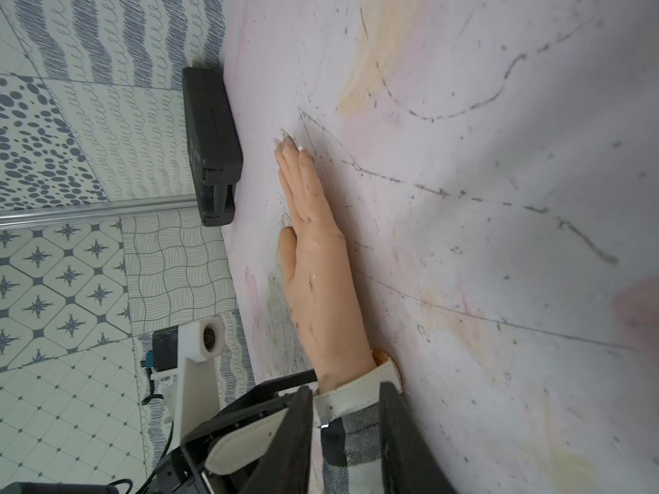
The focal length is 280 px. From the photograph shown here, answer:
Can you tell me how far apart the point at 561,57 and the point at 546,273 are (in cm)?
6.4

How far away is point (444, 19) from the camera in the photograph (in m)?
0.110

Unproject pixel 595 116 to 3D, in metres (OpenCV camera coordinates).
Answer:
(0.076, -0.035, 0.075)

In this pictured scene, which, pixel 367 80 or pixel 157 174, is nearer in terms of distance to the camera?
pixel 367 80

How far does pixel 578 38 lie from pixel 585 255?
0.059 meters

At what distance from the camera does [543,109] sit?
0.085m

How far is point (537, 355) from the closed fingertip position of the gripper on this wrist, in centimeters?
7.3

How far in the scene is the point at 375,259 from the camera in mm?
181

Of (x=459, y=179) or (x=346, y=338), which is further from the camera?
(x=346, y=338)

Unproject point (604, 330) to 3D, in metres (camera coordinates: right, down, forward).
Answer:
(0.084, 0.024, 0.081)

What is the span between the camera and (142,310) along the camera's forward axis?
749 millimetres

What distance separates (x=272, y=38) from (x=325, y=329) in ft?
0.880

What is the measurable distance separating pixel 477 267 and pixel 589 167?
0.050 m

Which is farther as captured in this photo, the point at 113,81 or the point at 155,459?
the point at 155,459

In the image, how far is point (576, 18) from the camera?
0.246 ft

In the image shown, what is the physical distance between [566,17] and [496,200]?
0.054 metres

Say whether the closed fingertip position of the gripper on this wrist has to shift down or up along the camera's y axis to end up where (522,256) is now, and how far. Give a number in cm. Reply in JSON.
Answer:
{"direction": "up", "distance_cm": 4.6}

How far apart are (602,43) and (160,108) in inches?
26.35

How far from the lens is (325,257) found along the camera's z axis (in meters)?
0.178

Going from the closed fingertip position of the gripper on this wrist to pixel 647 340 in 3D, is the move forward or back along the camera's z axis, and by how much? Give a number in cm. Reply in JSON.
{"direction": "back", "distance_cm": 2.3}

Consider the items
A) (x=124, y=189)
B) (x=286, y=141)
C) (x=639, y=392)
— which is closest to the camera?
(x=639, y=392)

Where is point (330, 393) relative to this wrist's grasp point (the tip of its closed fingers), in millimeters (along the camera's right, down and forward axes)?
(-4, 30, 65)

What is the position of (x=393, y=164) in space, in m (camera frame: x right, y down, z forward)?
(0.036, -0.043, 0.151)

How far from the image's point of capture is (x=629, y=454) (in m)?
0.080

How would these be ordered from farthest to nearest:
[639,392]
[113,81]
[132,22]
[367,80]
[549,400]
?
[113,81]
[132,22]
[367,80]
[549,400]
[639,392]

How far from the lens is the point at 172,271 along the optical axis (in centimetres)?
80.7

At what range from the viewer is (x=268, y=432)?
0.488 ft
